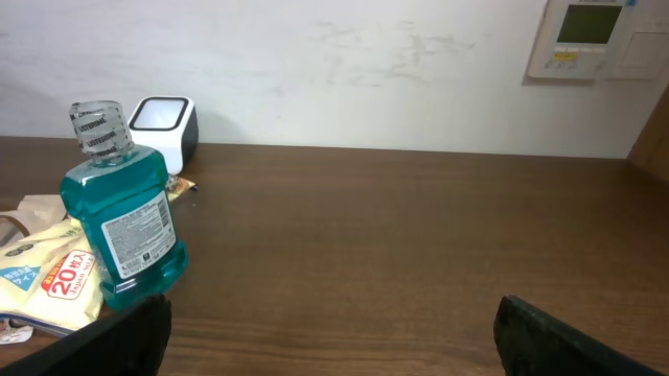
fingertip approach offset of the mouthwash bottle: 15 centimetres
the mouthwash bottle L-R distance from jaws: Left by 16 centimetres
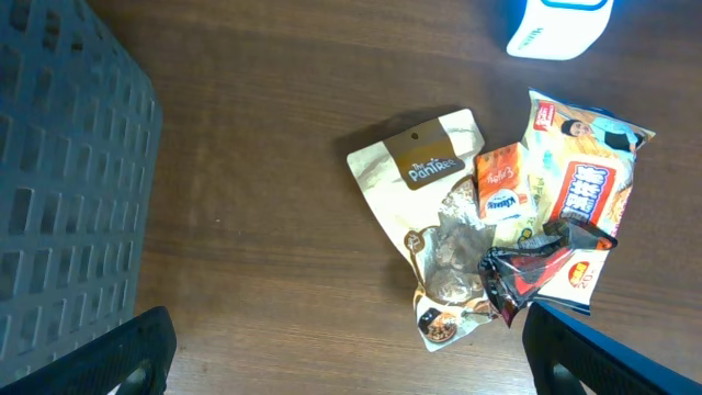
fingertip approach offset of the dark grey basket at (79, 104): 18 centimetres
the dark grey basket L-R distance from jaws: Left by 19 centimetres
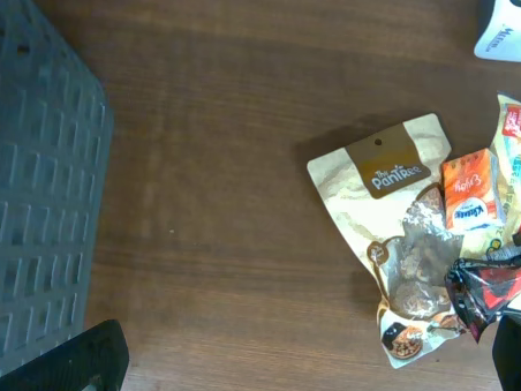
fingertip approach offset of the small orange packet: 24 centimetres
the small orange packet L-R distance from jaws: Right by 15 centimetres
